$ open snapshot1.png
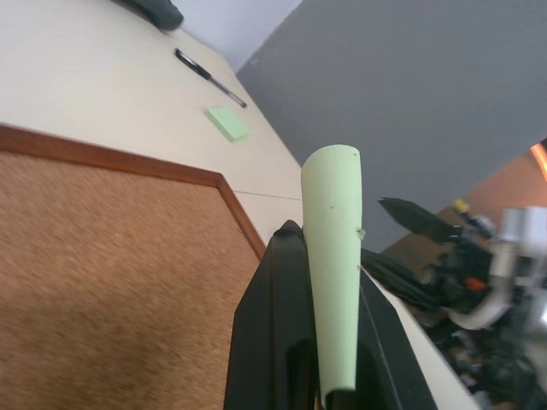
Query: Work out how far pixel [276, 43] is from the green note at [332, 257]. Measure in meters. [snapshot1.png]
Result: 0.798 m.
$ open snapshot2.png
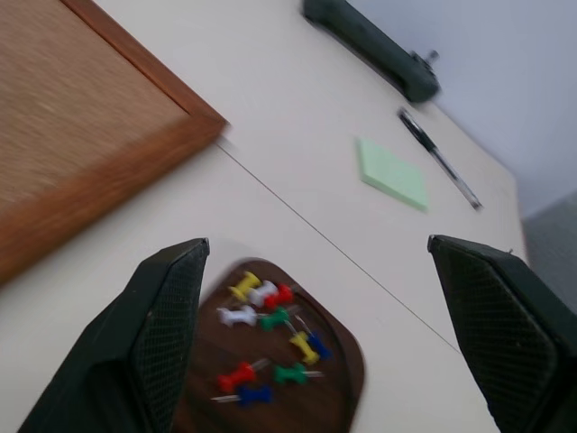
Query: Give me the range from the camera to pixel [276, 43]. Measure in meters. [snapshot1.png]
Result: 0.764 m.
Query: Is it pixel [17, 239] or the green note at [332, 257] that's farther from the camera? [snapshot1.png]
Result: Pixel [17, 239].
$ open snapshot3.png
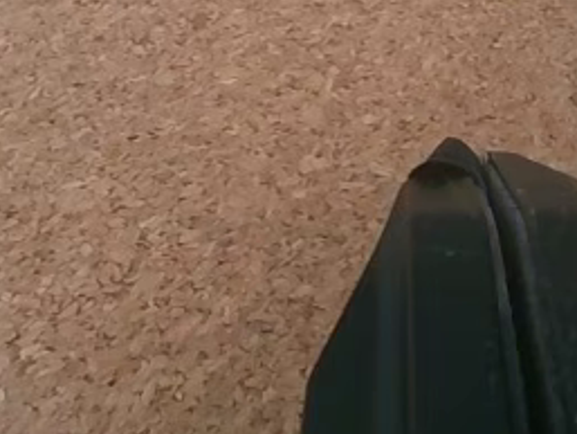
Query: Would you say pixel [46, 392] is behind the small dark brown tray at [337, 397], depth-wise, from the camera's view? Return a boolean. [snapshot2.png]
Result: False
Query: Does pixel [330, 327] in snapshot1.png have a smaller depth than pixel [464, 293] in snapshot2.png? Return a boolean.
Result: True
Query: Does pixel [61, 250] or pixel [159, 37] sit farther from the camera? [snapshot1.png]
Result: Pixel [159, 37].
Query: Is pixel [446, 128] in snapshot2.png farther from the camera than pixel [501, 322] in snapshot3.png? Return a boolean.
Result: True
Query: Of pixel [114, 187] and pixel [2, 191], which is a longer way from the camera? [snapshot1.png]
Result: Pixel [114, 187].
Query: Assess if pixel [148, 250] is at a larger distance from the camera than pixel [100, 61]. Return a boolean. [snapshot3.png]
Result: False
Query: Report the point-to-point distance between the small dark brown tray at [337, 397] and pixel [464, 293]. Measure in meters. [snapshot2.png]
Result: 0.124 m.
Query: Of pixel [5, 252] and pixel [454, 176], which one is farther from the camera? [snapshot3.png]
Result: Pixel [5, 252].
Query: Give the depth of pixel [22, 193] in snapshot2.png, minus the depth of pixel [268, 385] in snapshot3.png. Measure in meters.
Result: 0.031 m.
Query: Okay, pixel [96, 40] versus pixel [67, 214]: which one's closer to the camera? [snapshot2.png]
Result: Pixel [67, 214].
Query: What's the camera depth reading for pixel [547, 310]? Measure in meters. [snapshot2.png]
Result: 0.062 m.
